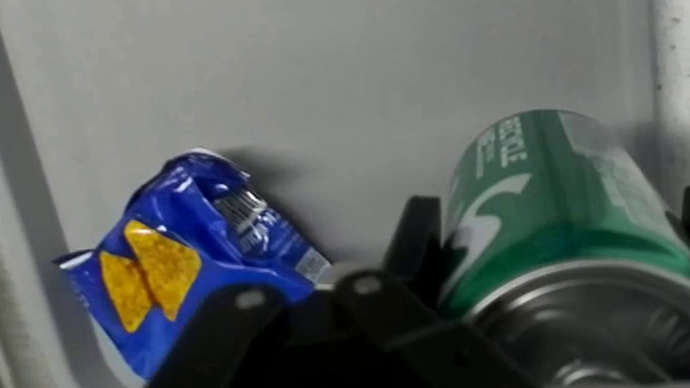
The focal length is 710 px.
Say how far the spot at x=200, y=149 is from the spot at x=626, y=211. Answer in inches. 9.4 in
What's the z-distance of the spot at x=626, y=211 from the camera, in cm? 13.3 cm
